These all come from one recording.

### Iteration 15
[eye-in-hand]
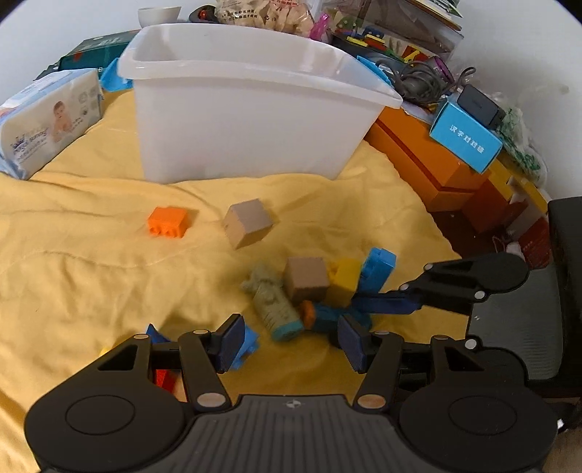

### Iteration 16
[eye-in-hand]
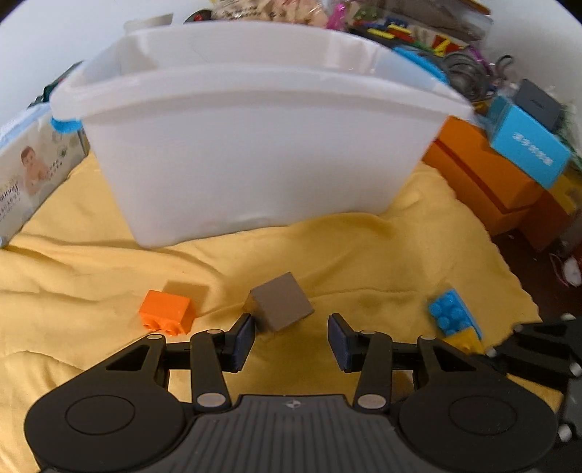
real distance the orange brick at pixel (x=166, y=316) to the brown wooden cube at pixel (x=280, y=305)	6.8 centimeters
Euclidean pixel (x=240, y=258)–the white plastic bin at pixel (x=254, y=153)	7.7 centimeters
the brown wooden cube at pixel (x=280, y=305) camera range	14.8 centimeters
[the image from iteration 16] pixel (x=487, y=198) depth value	25.6 centimeters
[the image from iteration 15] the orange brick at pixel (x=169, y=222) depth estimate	20.5 centimeters
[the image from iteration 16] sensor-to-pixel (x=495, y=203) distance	24.8 centimeters
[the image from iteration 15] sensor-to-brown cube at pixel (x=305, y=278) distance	20.1 centimeters
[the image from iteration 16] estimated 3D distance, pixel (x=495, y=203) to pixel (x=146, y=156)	34.0 centimeters
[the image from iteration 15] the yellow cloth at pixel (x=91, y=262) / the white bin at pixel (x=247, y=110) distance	18.0 centimeters
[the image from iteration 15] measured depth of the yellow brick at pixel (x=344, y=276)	20.8 centimeters
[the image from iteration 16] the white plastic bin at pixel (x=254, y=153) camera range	14.4 centimeters
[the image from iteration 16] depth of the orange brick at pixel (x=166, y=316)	14.5 centimeters
